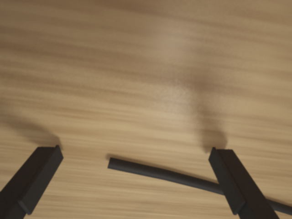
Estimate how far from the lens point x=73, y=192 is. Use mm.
119mm

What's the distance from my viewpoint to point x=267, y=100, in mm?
77mm

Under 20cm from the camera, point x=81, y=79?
yes

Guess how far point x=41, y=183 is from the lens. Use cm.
7.1cm

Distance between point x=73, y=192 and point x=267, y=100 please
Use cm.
14.6cm

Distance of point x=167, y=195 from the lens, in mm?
122mm

